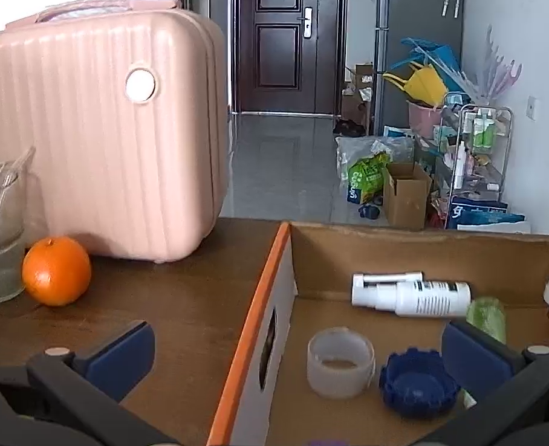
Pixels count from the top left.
<question>I need the actual distance from the orange-edged cardboard box located at (279,258) to the green bottle located at (487,315), not the on-screen one.</question>
<answer>~0.160 m.</answer>
<question>Estimate the distance that separates the point at (147,440) and the blue cap located at (417,383).</question>
<answer>~0.240 m.</answer>
<question>Estimate how far the pink suitcase located at (90,137) lies from the white spray bottle located at (414,292) in the physical scene.</question>
<answer>~0.303 m.</answer>
<question>How long would a straight line from the point at (147,25) to the point at (217,355) be?</question>
<answer>~0.261 m.</answer>
<question>In terms of depth, which comes first from the camera: the orange-edged cardboard box located at (279,258) or the blue cap located at (417,383)?</question>
<answer>The blue cap.</answer>
